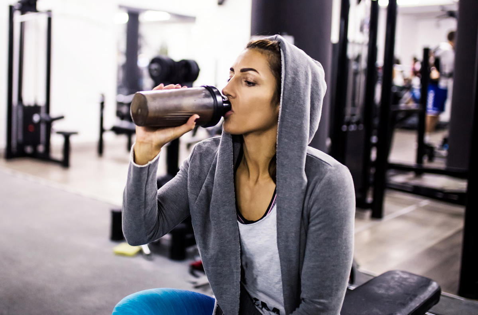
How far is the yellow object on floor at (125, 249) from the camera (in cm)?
302.3
